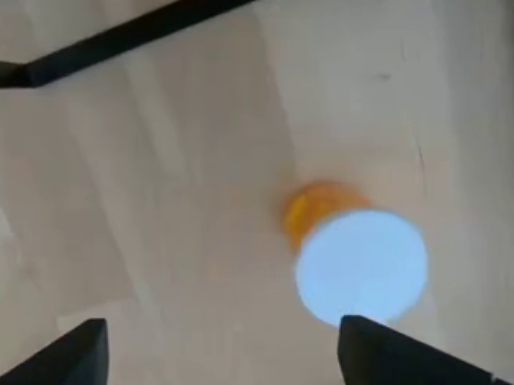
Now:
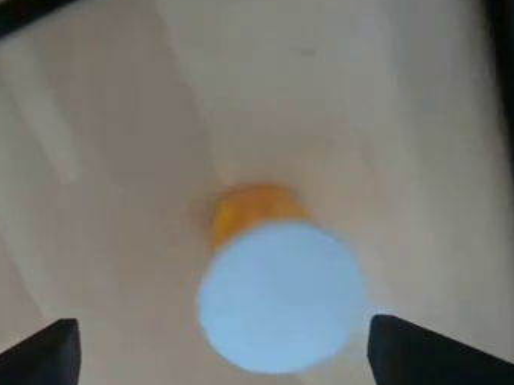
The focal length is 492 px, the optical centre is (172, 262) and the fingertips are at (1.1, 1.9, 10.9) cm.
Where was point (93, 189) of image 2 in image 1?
[191, 180]
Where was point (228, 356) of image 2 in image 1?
[318, 318]
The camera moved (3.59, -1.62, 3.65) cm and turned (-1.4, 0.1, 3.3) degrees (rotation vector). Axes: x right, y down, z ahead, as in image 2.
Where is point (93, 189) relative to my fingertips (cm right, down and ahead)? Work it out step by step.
Same point in image 1: (191, 180)
Lens distortion: small
Corrected for the turn = (191, 180) rotated by (1.4, -0.1, -3.3) degrees = (185, 167)
Shift in x = 185 - 93 = 92 px
Pixels from centre = 185 - 172 = 13 px
Depth = (focal length * move right - pixels from centre * move ahead) / shift = (492 * 3.59 - 13 * 3.65) / 92 = (1766.28 - 47.45) / 92 = 1718.83 / 92 = 18.7 cm
Right of the camera = (x - centre x) * depth / focal length = (93 - 172) * 18.7 / 492 = -3.0 cm
Down from the camera = (y - centre y) * depth / focal length = (189 - 262) * 18.7 / 492 = -2.8 cm
Offset = (right, down, depth) - fingertips = (-3.0, -2.8, 18.7) - (1.1, 1.9, 10.9) = (-4.1, -4.7, 7.8) cm
Between the fingers? no
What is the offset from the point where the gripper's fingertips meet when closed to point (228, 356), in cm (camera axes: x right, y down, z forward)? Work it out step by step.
Same point in image 1: (318, 318)
Lens distortion: small
Corrected for the turn = (318, 318) rotated by (1.4, -0.1, -3.3) degrees = (319, 297)
Shift in x = 319 - 228 = 91 px
Pixels from centre = 319 - 172 = 147 px
Depth = (focal length * move right - pixels from centre * move ahead) / shift = (492 * 3.59 - 147 * 3.65) / 91 = (1766.28 - 536.55) / 91 = 1229.73 / 91 = 13.5 cm
Right of the camera = (x - centre x) * depth / focal length = (228 - 172) * 13.5 / 492 = 1.5 cm
Down from the camera = (y - centre y) * depth / focal length = (356 - 262) * 13.5 / 492 = 2.6 cm
Offset = (right, down, depth) - fingertips = (1.5, 2.6, 13.5) - (1.1, 1.9, 10.9) = (0.4, 0.7, 2.6) cm
Between the fingers? no
